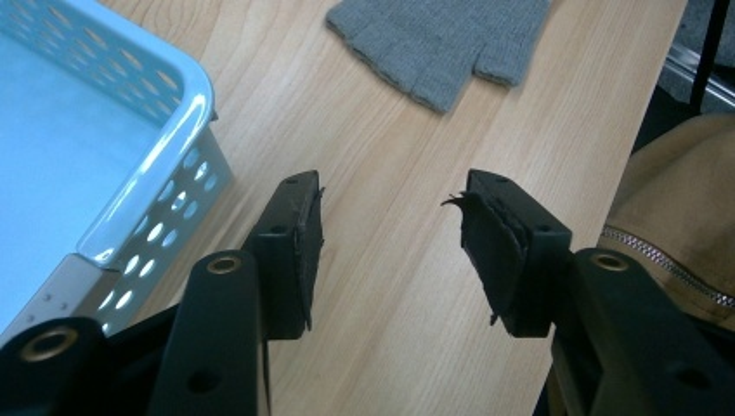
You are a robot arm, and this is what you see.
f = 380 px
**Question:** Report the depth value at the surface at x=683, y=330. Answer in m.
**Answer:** About 0.057 meters.

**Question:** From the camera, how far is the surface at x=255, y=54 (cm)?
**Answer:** Its depth is about 21.3 centimeters.

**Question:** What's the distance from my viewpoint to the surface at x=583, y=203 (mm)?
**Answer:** It's about 212 millimeters away.

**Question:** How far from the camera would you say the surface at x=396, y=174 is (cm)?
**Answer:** Maybe 20.3 centimeters.

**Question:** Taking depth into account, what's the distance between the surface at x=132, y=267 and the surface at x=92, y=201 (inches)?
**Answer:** My estimate is 2.4 inches.

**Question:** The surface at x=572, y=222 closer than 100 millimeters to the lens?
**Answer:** No

